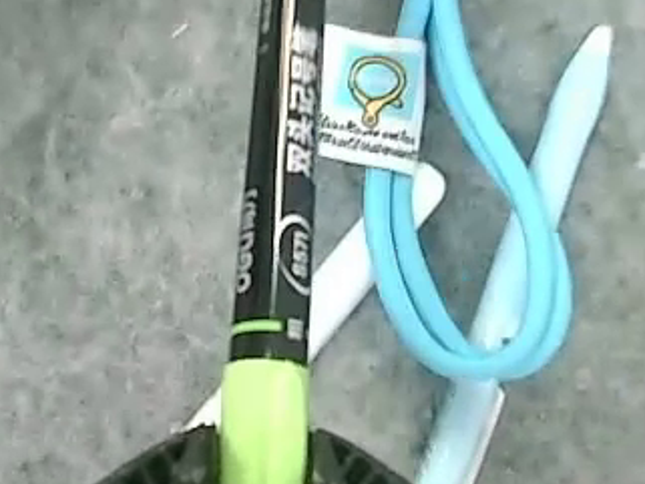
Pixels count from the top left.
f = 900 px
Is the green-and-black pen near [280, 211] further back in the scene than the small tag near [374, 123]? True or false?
False.
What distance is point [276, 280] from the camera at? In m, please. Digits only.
0.134
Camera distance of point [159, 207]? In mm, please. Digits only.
205
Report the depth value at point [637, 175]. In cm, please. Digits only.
22.1
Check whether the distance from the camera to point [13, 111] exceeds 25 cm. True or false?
False.
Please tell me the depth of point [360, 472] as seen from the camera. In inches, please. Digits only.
4.8
